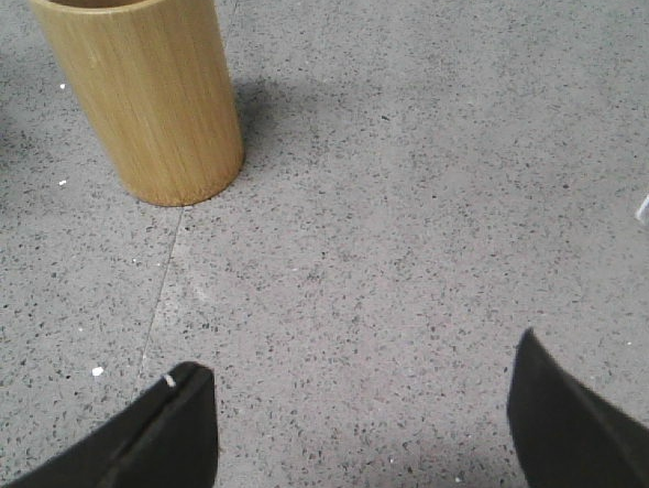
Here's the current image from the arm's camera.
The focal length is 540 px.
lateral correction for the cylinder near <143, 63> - left
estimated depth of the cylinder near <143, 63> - 24.8 centimeters
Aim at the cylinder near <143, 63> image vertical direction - up
